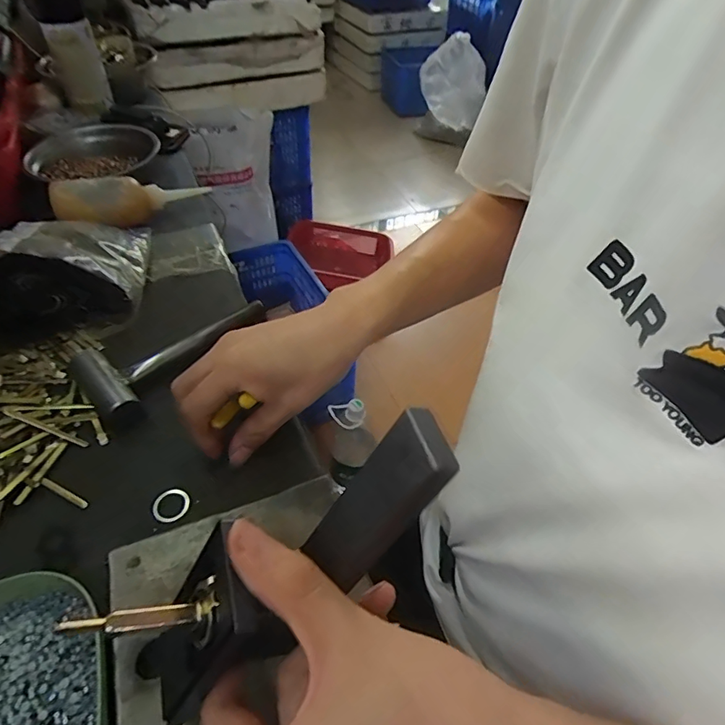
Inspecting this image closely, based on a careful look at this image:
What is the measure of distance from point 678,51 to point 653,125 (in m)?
0.027

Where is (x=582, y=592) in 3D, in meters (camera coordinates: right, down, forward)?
(0.119, 0.124, 0.266)

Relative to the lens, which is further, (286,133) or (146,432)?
(286,133)

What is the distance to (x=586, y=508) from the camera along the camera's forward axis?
25.5 cm

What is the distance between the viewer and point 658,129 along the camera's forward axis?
19.9 cm

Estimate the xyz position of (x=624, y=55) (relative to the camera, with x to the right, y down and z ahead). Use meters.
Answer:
(0.115, -0.134, 0.217)

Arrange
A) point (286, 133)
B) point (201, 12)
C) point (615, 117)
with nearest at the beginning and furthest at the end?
point (615, 117), point (201, 12), point (286, 133)

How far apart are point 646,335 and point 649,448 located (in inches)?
2.03

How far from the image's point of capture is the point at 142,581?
1.010 feet

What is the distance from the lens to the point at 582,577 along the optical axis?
26.5 cm

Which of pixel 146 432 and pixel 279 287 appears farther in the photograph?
pixel 279 287

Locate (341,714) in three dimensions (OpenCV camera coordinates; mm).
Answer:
(-7, 123, 173)

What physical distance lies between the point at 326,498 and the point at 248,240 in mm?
1187

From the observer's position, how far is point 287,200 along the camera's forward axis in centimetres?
171.8

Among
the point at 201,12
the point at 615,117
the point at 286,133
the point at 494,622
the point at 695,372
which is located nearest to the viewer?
the point at 695,372

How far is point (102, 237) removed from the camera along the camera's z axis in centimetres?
52.0

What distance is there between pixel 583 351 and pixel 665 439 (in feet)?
0.174

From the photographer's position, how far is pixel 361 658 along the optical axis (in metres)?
0.185

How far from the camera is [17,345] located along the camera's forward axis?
462 millimetres

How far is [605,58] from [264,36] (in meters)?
1.455

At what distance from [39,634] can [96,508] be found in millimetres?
86

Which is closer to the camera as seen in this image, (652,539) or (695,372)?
(695,372)

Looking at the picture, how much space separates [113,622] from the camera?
0.194 m
